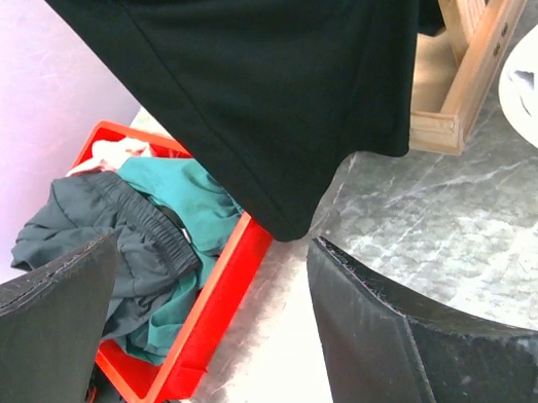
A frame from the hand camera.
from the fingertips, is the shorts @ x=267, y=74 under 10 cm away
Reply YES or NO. NO
